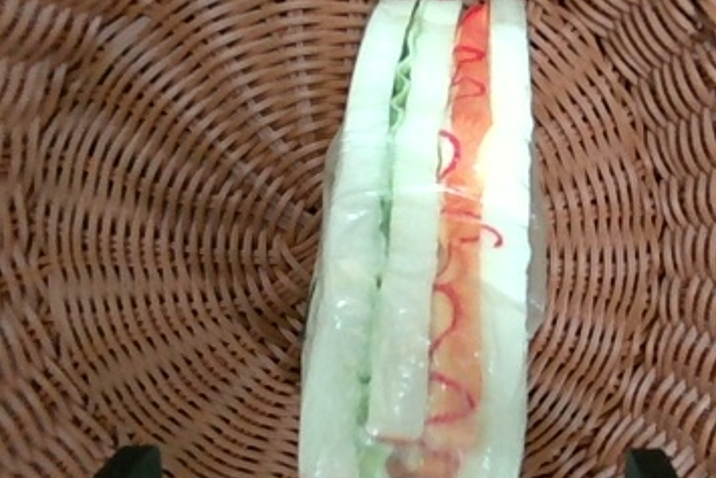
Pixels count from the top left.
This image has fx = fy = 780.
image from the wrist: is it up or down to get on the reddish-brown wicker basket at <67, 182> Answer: up
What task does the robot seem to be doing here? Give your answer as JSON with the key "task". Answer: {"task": "picking up a wrapped sandwich from a wicker basket or placing it there"}
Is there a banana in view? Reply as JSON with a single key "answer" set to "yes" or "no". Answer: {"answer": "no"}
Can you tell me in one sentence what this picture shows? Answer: A plastic-wrapped sandwich with white bread and green and orange-red fillings is seen from above against a brown woven wicker basket, with dark gripper tips at the bottom edge.
